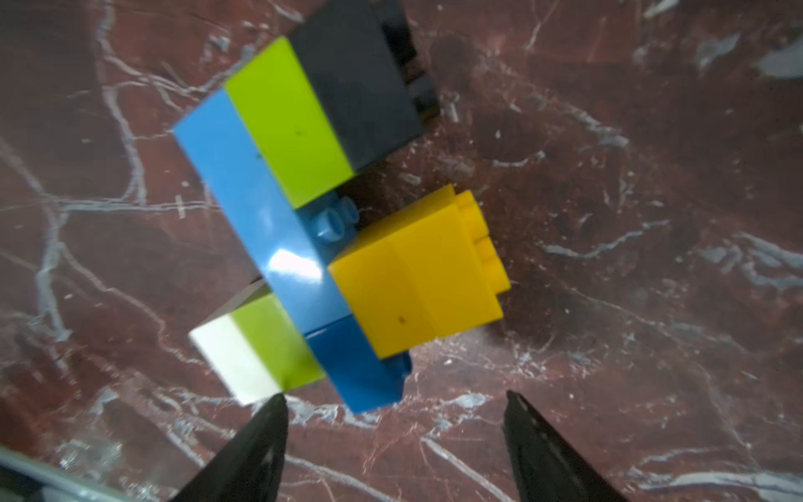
sideways move needed to align with the clamped lime-green brick at <272, 93>? Report lengths in cm.
Answer: 3.2 centimeters left
Tell me the sideways distance I'd have to cover to line up with the yellow brick at <419, 276>. Report lengths in cm.
Answer: 0.6 centimeters right
find the forward offset of the clamped lime-green brick at <272, 93> from the fingertips along the gripper's axis
Report lengths in cm.
Answer: 1.6 centimeters
